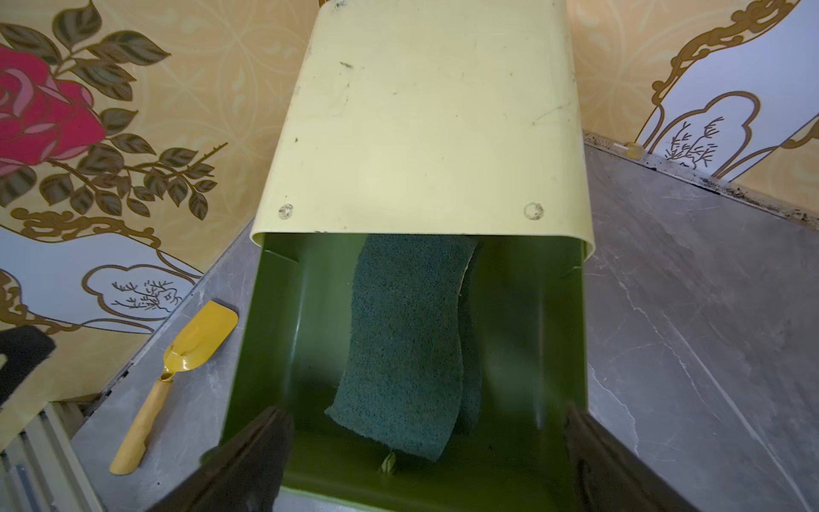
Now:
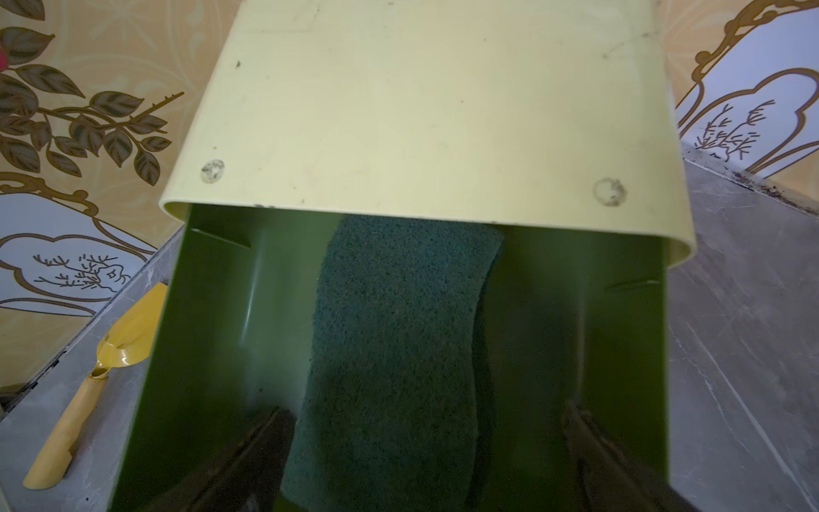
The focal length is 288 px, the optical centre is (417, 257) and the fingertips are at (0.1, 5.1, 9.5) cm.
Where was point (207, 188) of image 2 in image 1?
[283, 222]
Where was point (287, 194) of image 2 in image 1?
[334, 223]
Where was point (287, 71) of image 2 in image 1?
[327, 142]
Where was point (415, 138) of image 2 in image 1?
[413, 184]
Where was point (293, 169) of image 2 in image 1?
[336, 208]
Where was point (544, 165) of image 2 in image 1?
[494, 198]
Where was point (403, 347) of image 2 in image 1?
[412, 319]
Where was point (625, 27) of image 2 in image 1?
[548, 101]
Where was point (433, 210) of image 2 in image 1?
[425, 228]
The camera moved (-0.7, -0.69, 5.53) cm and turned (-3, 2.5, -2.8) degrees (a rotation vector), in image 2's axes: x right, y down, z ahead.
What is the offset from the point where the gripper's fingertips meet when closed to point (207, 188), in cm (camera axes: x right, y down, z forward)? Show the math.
Same point in image 1: (283, 222)
Lens distortion: small
Without the rotation = (283, 222) rotated by (3, -2.5, 2.8) degrees = (268, 199)
Parallax in x = 268 − 207 = 61 px
Pixels from centre = 268 − 417 = -149 px
Depth = (focal length × move right − pixels from centre × move ahead) ÷ parallax = (288 × (-0.7) − (-149) × 5.53) ÷ 61 = (-201.6 − (-823.97)) ÷ 61 = 622.37 ÷ 61 = 10.2 cm
Right of the camera ≈ -7.5 cm
Down from the camera ≈ -2.3 cm
From the fingertips = (right, down, depth) − fingertips = (-7.5, -2.3, 10.2) − (0.1, 5.1, 9.5) = (-7.6, -7.4, 0.7) cm
Between the fingers? no
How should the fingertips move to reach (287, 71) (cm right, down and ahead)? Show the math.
Same point in image 1: (327, 142)
Lens distortion: small
Without the rotation = (327, 142) rotated by (3, -2.5, 2.8) degrees = (317, 118)
Parallax in y = 118 − 71 = 47 px
Pixels from centre = 118 − 257 = -139 px
Depth = (focal length × move down − pixels from centre × move ahead) ÷ parallax = (288 × (-0.69) − (-139) × 5.53) ÷ 47 = (-198.72 − (-768.67)) ÷ 47 = 569.95 ÷ 47 = 12.1 cm
Right of the camera ≈ -5.5 cm
Down from the camera ≈ -7.3 cm
From the fingertips = (right, down, depth) − fingertips = (-5.5, -7.3, 12.1) − (0.1, 5.1, 9.5) = (-5.6, -12.4, 2.6) cm
Between the fingers? no
